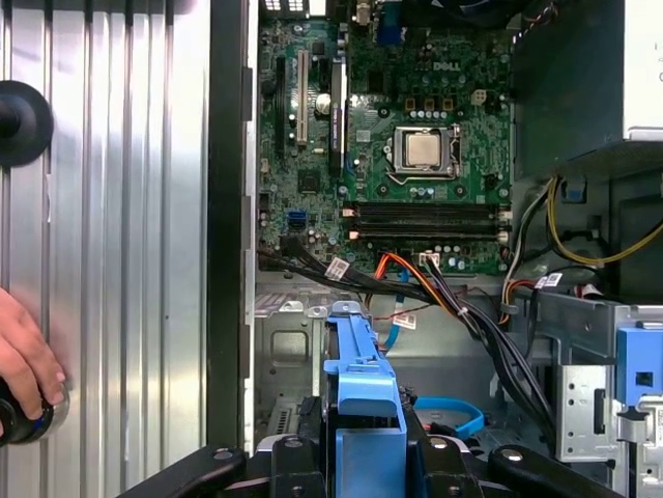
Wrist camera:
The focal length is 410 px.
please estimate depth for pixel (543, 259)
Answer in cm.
40.6 cm.
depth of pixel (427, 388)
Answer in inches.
16.3 in.
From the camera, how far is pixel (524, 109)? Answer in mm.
388 mm.
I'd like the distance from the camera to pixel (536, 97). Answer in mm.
369 mm.
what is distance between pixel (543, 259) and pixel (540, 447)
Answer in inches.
6.8 in.
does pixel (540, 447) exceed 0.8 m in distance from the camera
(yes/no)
No.
